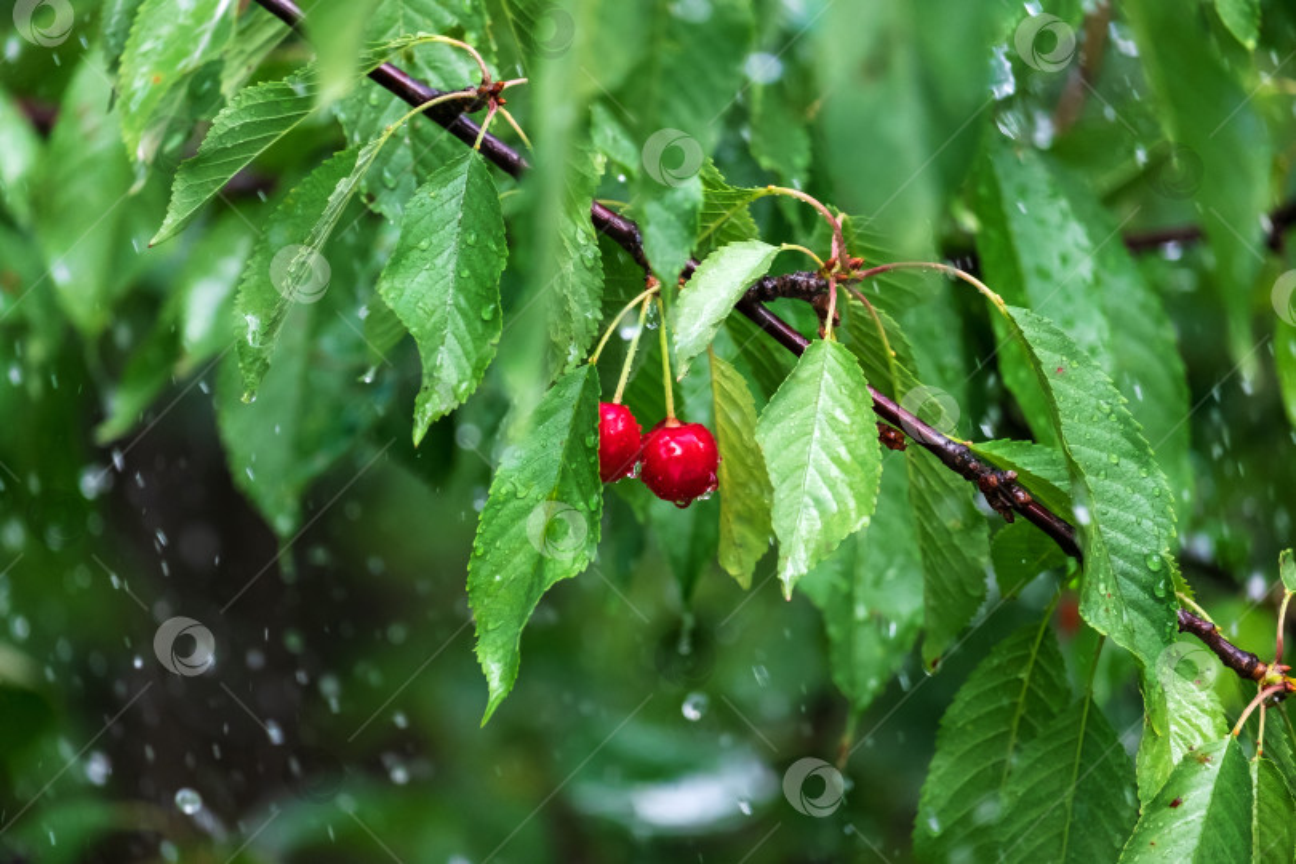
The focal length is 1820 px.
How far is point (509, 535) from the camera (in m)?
0.412
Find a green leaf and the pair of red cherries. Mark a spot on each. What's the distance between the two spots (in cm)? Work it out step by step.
Green leaf: at (928, 487), depth ≈ 47.4 cm
Pair of red cherries: at (658, 455), depth ≈ 44.0 cm
Difference in the image plane ≈ 7.1 cm
Depth difference = 47.4 - 44.0 = 3.4 cm
Total distance = sqrt(difference in the image plane^2 + depth difference^2) = sqrt(7.1^2 + 3.4^2) = 7.9 cm
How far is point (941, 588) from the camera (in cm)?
48.5
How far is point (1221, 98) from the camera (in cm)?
24.6
